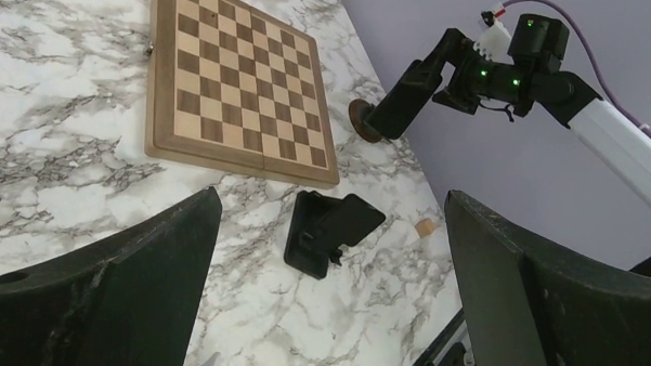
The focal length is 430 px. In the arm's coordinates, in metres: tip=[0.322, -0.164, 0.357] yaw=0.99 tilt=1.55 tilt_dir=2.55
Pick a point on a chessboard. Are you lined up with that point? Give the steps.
Chessboard: pixel (236, 104)
Spot straight below the gripper: (51, 358)
Error right in the picture ≈ 0.089 m
Error up in the picture ≈ 0.320 m
Picture right, in the arm's axes = (cos(yaw), sin(yaw)) = (cos(0.99), sin(0.99)) = (0.549, 0.836)
Picture up, in the arm's axes = (-sin(yaw), cos(yaw)) = (-0.836, 0.549)
Move = error right · picture right + error up · picture up = 0.089 · (0.549, 0.836) + 0.320 · (-0.836, 0.549) = (-0.219, 0.250) m
New position = tip + move = (0.322, -0.164) + (-0.219, 0.250) = (0.103, 0.086) m
Distance to move = √((-0.219)² + 0.250²) = 0.332 m
Lined up (within 0.02 m)? 0.332 ≥ 0.02, so no
